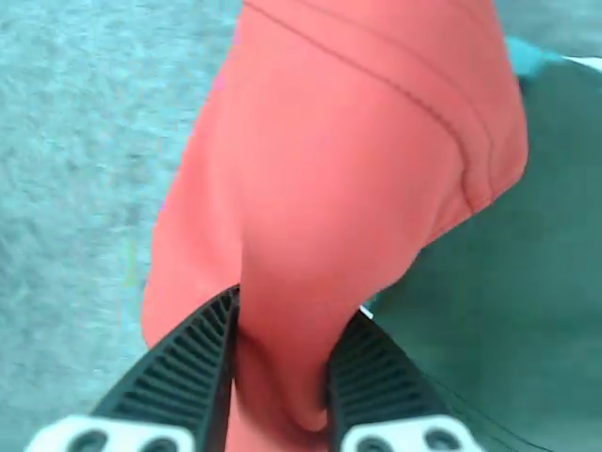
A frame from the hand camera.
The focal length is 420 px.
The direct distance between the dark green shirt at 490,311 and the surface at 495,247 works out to 3.2 cm.
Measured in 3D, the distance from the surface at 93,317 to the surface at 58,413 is 6.8 cm.
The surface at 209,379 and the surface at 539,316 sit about 17.4 cm from each other.
